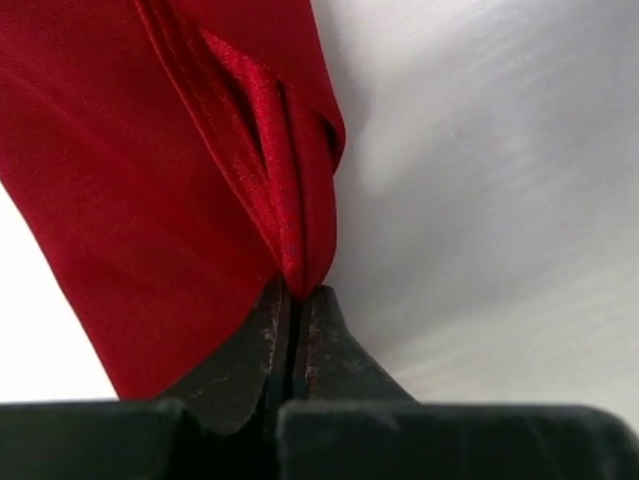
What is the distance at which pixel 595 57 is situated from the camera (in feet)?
0.41

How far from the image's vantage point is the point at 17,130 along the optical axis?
0.14 meters

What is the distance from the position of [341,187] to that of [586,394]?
0.299ft

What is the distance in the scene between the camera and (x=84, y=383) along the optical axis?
0.18 m

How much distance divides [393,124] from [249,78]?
3.5 centimetres

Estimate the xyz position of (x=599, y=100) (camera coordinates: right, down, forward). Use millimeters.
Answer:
(63, -32, 130)

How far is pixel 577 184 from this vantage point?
0.14 meters

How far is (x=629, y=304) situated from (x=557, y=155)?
0.152 feet

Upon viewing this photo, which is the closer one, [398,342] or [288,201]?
[288,201]

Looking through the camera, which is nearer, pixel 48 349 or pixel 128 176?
pixel 128 176

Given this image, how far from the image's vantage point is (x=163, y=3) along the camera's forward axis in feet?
0.41

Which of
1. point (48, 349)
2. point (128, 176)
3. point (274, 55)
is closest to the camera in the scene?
point (274, 55)

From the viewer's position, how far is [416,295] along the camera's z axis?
0.506 ft

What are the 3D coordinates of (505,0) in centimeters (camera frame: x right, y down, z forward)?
(4.0, -5.1, 12.3)

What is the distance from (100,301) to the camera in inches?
6.39

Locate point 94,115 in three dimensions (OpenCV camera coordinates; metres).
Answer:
(-0.053, -0.029, 0.137)

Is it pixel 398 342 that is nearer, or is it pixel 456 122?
pixel 456 122

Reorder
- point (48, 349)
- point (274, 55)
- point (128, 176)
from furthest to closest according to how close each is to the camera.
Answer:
point (48, 349) > point (128, 176) > point (274, 55)

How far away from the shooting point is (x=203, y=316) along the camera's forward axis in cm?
16.2

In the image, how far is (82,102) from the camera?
136 mm

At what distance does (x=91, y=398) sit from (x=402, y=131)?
123 millimetres

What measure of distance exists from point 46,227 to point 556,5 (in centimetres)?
13.5

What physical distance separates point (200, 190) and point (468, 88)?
0.07 meters
